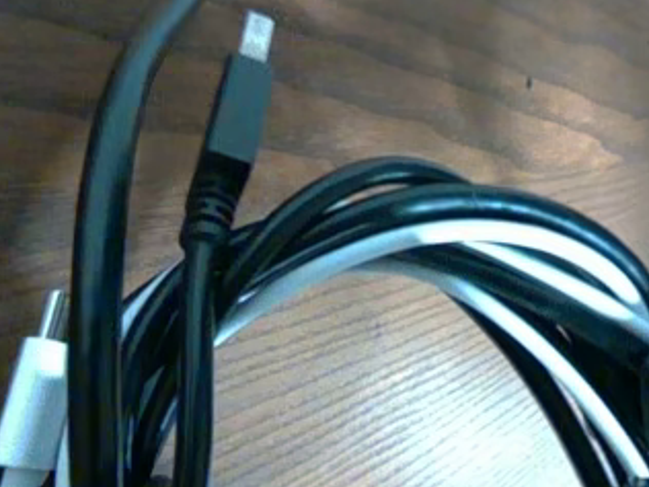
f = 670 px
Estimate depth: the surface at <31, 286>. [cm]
11.7 centimeters
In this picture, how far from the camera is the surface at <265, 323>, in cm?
15.6 centimeters
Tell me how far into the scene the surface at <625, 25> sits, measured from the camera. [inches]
12.1 inches
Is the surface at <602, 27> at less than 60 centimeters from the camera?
yep
